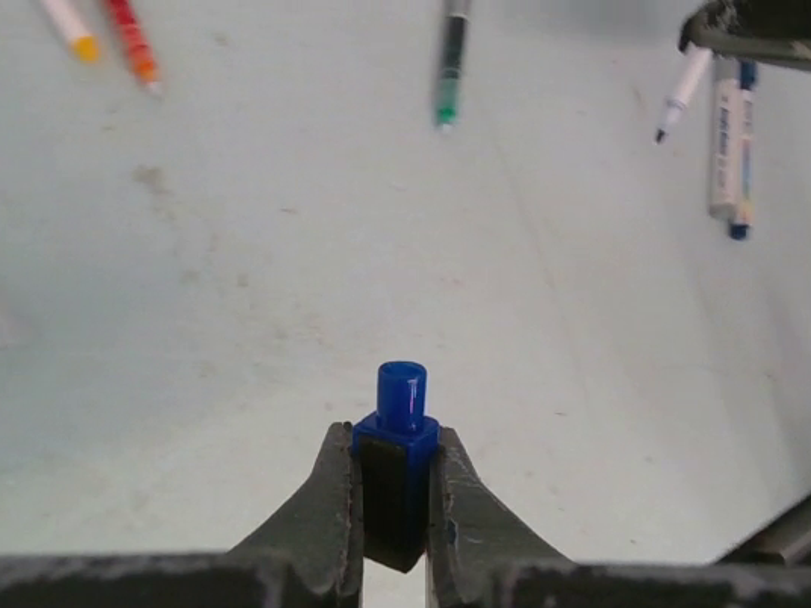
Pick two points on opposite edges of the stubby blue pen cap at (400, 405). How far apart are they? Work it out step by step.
Real span ≈ 1.3 cm
Endpoints: (399, 434), (402, 362)
Apparent span = √((402 − 399)² + (434 − 362)²) = 72 px
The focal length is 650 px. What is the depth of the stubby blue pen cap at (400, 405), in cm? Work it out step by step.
Depth = focal length × real span / apparent span = 650 × 1.3 / 72 = 11.7 cm
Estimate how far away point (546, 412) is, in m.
0.326
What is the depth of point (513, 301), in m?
0.324
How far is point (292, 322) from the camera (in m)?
0.272
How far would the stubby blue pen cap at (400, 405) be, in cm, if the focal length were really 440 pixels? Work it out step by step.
Depth = focal length × real span / apparent span = 440 × 1.3 / 72 = 7.9 cm
